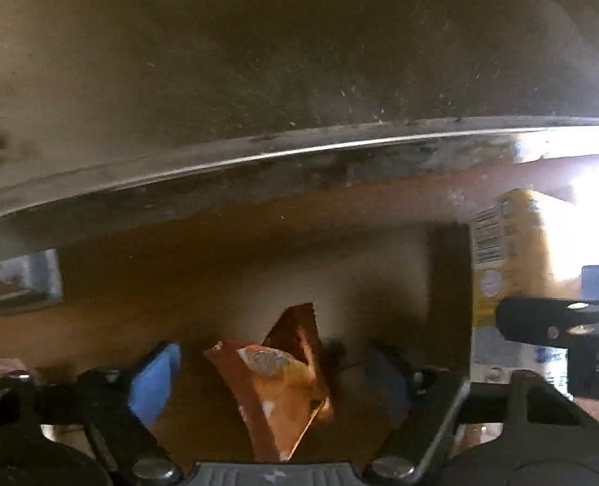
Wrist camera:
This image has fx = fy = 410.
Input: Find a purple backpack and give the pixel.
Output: Not in this picture.
